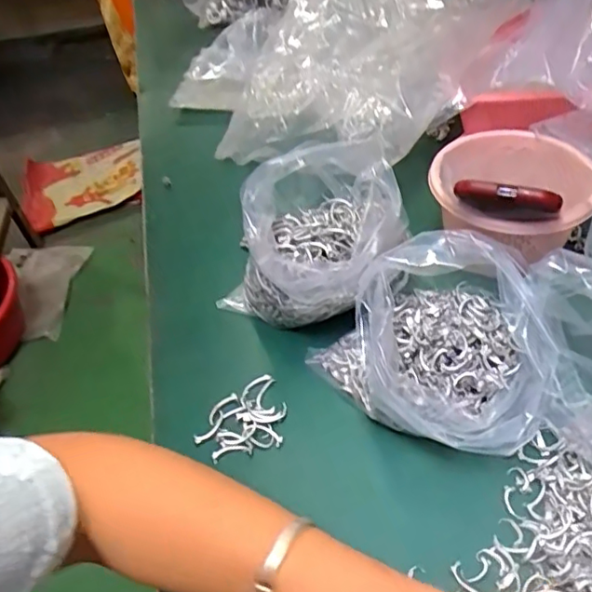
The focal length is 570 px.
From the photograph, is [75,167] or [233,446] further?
[75,167]

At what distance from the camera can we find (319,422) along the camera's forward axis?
17.68 inches

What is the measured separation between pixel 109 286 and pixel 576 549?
1.355 m

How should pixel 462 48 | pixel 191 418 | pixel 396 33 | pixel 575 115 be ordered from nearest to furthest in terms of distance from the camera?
pixel 191 418
pixel 575 115
pixel 462 48
pixel 396 33

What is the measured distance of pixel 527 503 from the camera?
1.263 ft

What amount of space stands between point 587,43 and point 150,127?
0.514 m

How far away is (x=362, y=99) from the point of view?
56.1 cm

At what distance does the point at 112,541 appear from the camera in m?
0.294

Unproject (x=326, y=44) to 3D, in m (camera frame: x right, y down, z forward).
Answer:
(0.037, -0.306, 0.696)

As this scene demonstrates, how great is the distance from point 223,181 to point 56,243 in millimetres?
1223

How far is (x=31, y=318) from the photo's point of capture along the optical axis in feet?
5.003

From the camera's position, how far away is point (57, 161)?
6.487 ft

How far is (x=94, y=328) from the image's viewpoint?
1417 millimetres

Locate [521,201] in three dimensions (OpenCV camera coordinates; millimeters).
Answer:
(172, -72, 426)

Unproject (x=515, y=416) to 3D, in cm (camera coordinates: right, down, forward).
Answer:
(15.5, 8.5, 39.4)

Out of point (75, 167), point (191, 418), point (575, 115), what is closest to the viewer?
point (191, 418)

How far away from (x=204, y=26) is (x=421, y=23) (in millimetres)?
393

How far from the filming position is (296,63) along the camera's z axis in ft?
2.252

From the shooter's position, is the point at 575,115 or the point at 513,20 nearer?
the point at 575,115

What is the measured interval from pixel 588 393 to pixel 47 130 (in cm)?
194.0

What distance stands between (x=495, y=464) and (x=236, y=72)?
0.623m

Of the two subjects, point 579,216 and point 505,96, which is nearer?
point 579,216

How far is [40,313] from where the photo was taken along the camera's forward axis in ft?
5.028
